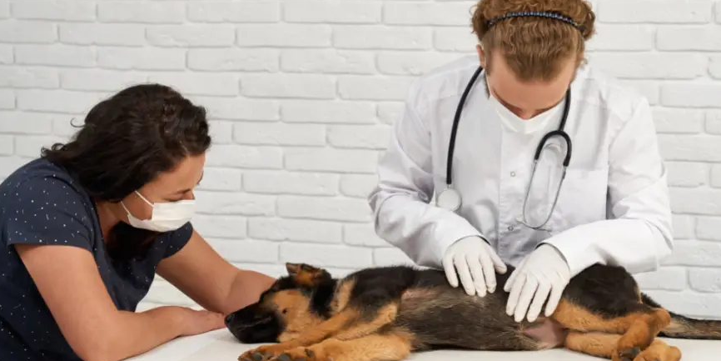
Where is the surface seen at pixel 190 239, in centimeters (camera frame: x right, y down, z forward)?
(-43, 15, 219)

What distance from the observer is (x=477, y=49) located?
184cm

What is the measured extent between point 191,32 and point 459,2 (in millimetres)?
1065

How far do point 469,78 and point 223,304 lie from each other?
85 centimetres

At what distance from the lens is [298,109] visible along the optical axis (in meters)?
3.32

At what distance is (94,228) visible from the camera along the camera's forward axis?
1819 millimetres

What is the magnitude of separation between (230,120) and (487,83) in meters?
1.67

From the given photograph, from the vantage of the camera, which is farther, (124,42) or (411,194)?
(124,42)

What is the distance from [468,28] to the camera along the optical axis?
317cm

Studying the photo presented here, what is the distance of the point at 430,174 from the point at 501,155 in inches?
9.7

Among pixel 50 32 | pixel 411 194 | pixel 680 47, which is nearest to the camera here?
pixel 411 194

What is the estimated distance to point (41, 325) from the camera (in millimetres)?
1828

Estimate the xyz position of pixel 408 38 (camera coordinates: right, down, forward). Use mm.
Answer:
(178, -525, 3196)

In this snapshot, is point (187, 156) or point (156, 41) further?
point (156, 41)

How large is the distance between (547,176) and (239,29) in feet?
5.77

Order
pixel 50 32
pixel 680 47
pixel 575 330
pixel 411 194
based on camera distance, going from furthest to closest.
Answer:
pixel 50 32
pixel 680 47
pixel 411 194
pixel 575 330

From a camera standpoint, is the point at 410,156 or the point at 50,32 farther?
the point at 50,32

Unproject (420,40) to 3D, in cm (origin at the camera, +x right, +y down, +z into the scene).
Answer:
(22, -52, 318)

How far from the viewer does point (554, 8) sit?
1646mm

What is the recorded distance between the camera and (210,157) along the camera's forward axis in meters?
3.44

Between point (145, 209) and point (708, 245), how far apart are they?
205 centimetres

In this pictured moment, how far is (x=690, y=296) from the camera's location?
3059 millimetres

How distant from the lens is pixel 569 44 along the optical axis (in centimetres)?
164
